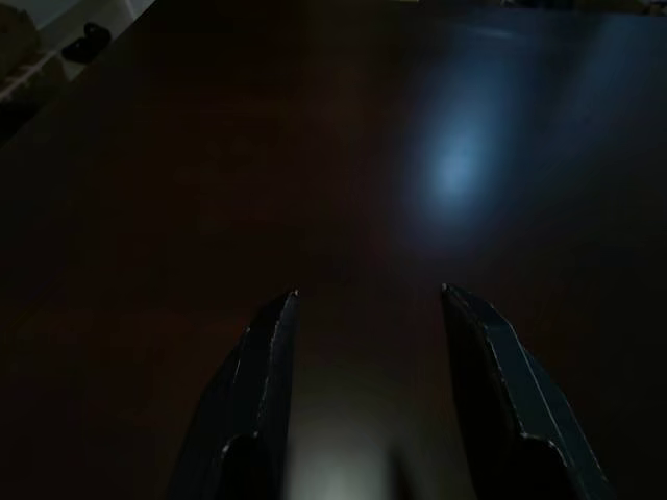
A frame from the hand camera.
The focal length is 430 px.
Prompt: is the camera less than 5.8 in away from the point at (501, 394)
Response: yes

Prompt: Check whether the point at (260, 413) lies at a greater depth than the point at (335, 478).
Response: no

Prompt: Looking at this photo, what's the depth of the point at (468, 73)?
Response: roughly 15.6 in

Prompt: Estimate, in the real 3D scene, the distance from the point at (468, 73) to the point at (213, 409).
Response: roughly 16.0 in

